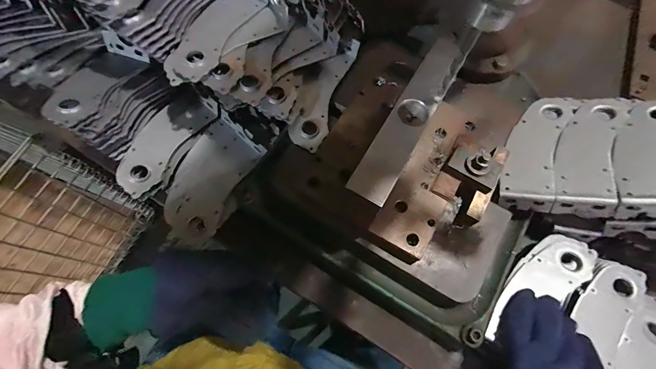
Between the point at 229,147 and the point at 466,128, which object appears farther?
the point at 229,147

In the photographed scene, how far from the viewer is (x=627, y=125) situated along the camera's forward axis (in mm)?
435

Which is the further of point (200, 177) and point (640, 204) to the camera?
point (200, 177)

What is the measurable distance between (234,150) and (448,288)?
0.354 meters

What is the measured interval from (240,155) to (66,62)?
0.285m

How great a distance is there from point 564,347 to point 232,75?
498mm

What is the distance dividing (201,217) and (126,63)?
249 mm

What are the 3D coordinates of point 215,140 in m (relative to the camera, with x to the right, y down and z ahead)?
(-0.172, -0.067, 0.511)

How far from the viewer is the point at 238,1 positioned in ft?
1.548

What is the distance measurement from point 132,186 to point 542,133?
22.15 inches

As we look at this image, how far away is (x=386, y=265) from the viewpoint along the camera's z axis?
0.450m

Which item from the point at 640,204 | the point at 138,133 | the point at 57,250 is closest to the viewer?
the point at 640,204

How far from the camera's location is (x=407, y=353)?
44.4 cm

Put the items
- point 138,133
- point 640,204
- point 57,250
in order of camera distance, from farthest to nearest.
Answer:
point 57,250 → point 138,133 → point 640,204

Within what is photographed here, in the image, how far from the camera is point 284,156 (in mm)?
457

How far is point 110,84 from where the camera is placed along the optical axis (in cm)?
45.2

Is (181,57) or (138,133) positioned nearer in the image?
(181,57)

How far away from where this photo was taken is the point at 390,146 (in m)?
0.331

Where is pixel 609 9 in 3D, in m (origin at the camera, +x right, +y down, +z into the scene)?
(0.557, -0.346, 0.660)

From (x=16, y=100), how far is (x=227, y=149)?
355 millimetres

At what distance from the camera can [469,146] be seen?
431 mm

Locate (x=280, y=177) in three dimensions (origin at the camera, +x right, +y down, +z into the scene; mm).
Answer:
(-65, -9, 453)

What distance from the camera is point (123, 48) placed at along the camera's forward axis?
0.496 m
